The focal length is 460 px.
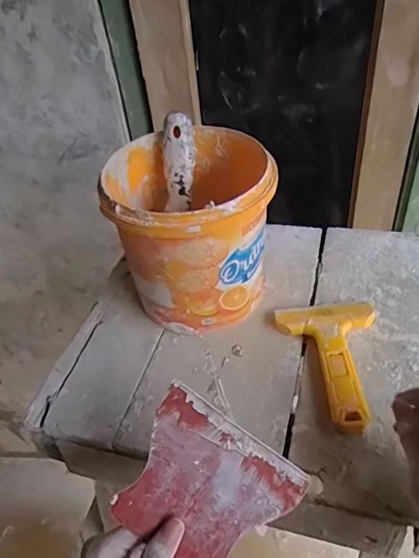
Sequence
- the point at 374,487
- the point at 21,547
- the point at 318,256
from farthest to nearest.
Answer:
1. the point at 21,547
2. the point at 318,256
3. the point at 374,487

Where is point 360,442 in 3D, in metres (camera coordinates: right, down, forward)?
(0.128, 0.139, 0.384)

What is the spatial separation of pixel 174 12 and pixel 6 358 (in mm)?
971

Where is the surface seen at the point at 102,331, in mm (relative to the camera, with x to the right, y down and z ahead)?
(-119, 59, 513)

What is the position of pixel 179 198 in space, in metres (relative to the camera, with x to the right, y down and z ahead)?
(-0.032, -0.086, 0.498)

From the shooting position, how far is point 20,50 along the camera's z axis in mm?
675

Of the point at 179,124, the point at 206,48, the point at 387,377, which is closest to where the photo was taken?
the point at 387,377

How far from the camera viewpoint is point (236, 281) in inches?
17.92

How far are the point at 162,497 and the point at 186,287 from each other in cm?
19.0

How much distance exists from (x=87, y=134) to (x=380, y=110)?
0.45 meters

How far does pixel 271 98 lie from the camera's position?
68.1cm

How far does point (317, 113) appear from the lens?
0.69 metres

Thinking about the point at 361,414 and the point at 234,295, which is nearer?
the point at 361,414

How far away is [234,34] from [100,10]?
183mm

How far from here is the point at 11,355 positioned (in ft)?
4.00

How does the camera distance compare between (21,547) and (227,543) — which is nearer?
(227,543)

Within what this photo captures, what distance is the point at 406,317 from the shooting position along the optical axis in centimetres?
47.8

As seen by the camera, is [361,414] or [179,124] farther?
[179,124]

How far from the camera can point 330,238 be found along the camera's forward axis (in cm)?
58.6

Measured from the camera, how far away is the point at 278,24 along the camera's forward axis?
2.021 feet

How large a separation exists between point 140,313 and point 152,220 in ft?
0.56

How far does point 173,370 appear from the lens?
18.18 inches

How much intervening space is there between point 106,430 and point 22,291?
704 millimetres
